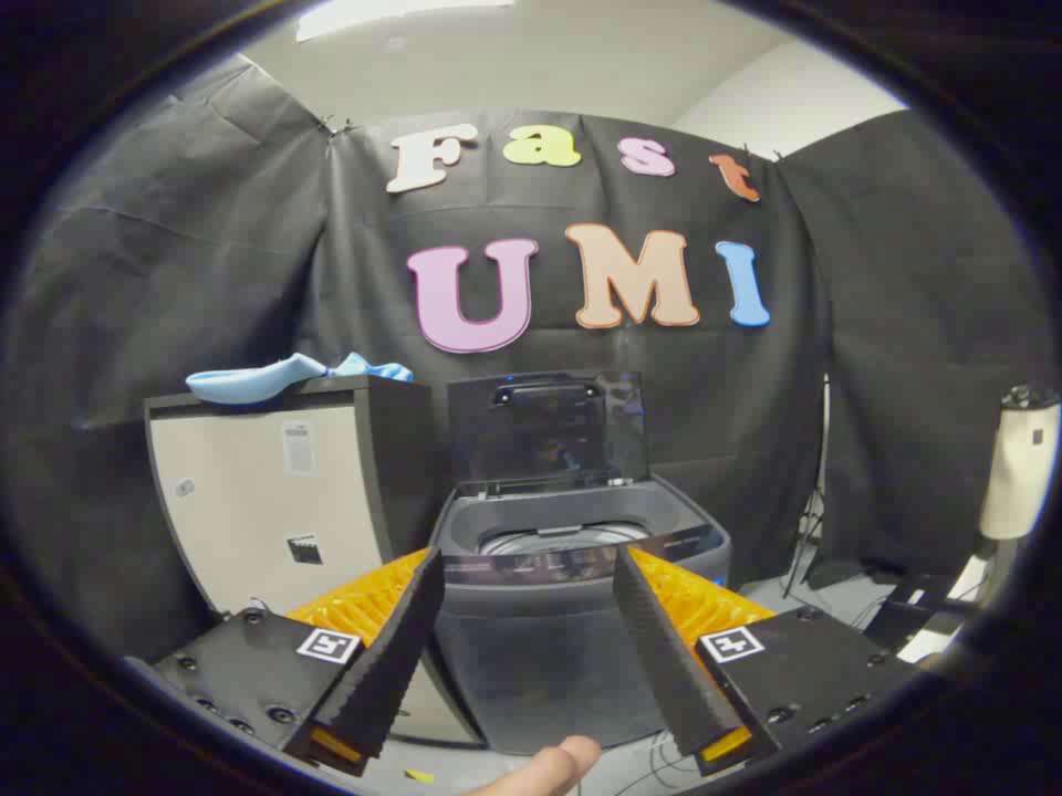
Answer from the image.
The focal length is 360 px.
[request] Quick check: how far is the small dark grey washing machine at <558, 499> from the lid at <548, 427>? Use inches.
[reply] Measured in 3D, the distance from the small dark grey washing machine at <558, 499> to the lid at <548, 427> is 5.6 inches.
[request] Tell me which of the light blue garment at <252, 385> and the lid at <548, 427> is more distant from the lens.
[reply] As for the light blue garment at <252, 385> and the lid at <548, 427>, the farther away is the lid.
[request] How far does the lid at <548, 427> extend at its longest? Use inches.
[reply] Taking its longest dimension, the lid at <548, 427> measures about 13.3 inches.
[request] Work out how far the small dark grey washing machine is from the camera's viewpoint. Use inches.
[reply] The distance between the lens and the small dark grey washing machine is 23.7 inches.
